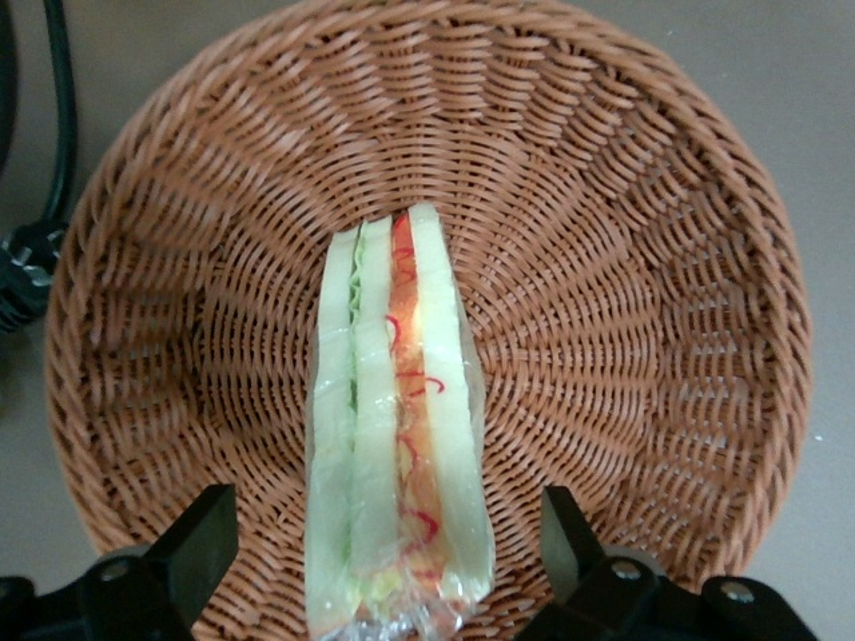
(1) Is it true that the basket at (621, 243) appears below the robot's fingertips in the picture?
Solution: No
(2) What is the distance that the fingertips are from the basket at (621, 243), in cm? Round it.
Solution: Around 15 cm
